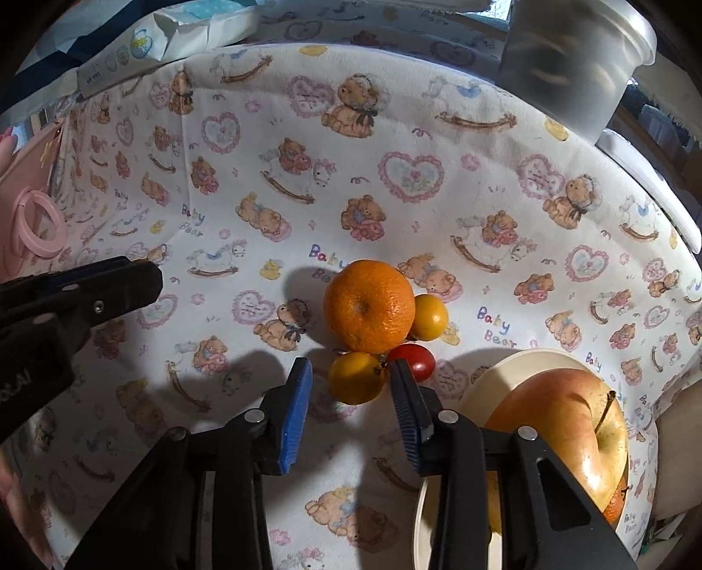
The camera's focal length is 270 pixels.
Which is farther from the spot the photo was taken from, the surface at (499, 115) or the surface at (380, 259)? surface at (380, 259)
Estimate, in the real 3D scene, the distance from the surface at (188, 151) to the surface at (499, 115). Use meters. 0.211
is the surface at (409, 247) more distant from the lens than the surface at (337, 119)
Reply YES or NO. YES
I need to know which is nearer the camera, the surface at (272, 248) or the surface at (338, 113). surface at (338, 113)
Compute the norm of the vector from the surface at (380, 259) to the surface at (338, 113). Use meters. 0.100
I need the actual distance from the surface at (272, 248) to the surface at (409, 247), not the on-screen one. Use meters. 0.100
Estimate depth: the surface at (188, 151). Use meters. 0.159
